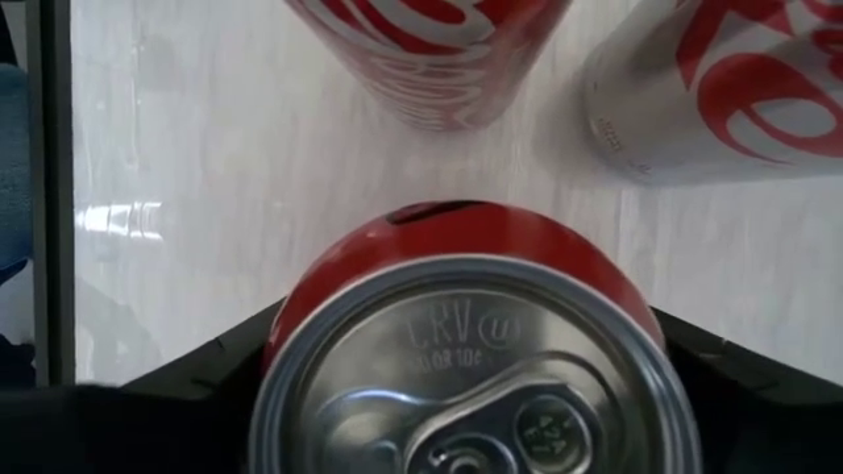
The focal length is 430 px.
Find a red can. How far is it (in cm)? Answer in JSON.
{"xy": [469, 356], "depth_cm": 6.2}
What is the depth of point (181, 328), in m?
0.181
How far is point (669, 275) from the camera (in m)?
0.163
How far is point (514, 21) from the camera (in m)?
0.064
